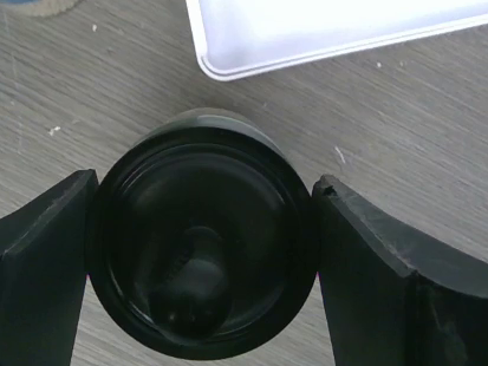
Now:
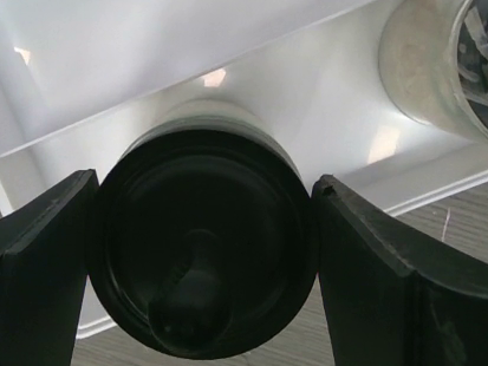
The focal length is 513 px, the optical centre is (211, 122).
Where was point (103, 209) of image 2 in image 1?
on the gripper
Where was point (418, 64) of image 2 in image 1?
out of view
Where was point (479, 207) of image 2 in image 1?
out of view
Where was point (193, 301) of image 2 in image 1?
on the gripper
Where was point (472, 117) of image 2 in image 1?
out of view
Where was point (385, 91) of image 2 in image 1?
out of view
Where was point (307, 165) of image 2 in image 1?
out of view
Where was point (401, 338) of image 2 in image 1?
on the gripper
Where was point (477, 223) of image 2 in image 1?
out of view
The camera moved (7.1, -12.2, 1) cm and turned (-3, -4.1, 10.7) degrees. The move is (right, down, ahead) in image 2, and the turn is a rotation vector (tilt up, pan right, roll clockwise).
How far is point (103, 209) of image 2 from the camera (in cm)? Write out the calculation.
In image 1: it moves with the camera, so can't triangulate
Depth: about 12.8 cm
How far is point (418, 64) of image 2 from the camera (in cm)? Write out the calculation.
In image 1: out of view, so can't triangulate
Depth: about 17.8 cm
